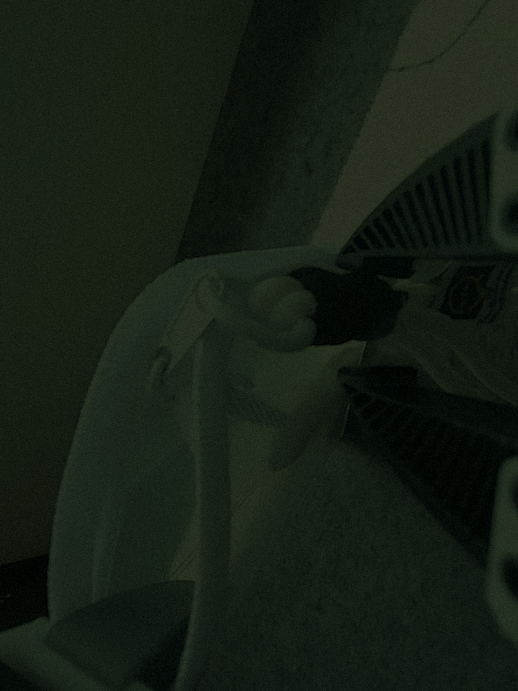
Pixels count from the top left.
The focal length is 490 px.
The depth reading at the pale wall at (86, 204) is 411mm.
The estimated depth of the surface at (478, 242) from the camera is 81mm.
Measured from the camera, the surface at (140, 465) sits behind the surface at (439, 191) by 35mm.
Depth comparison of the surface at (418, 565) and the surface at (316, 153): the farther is the surface at (316, 153).
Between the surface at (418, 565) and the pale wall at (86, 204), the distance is 360mm.
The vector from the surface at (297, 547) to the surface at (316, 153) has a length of 270mm.
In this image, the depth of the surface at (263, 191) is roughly 375mm.
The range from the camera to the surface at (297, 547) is 337mm.
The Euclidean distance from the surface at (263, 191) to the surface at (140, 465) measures 290mm.
